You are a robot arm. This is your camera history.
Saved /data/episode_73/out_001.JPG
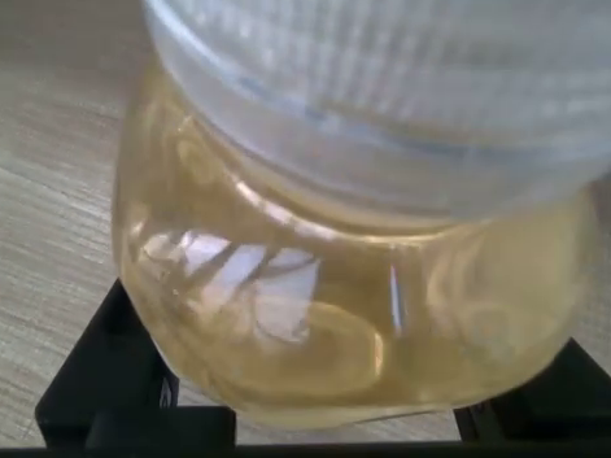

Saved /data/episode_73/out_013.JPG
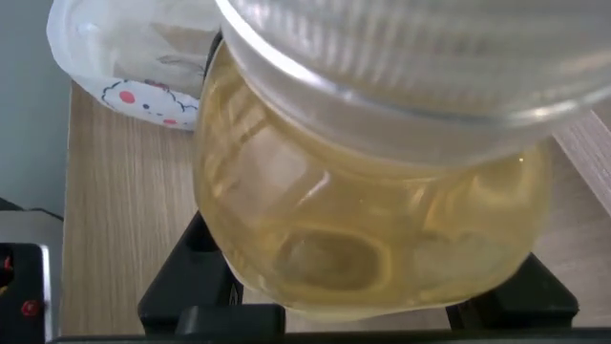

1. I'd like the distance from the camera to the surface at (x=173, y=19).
419mm
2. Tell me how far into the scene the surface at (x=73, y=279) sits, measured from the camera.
254mm
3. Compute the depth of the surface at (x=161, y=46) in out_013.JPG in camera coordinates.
414mm
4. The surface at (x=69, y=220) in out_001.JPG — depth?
207mm
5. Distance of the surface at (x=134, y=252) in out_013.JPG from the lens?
283mm
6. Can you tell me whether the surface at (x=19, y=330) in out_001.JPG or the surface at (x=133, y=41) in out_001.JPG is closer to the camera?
the surface at (x=19, y=330) in out_001.JPG
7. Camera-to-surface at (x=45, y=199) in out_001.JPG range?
211mm
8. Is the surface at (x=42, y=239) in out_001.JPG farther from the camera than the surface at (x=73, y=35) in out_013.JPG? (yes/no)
no
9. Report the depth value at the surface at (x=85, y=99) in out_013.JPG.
332mm
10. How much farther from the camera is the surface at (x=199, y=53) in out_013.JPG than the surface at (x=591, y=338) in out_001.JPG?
228mm
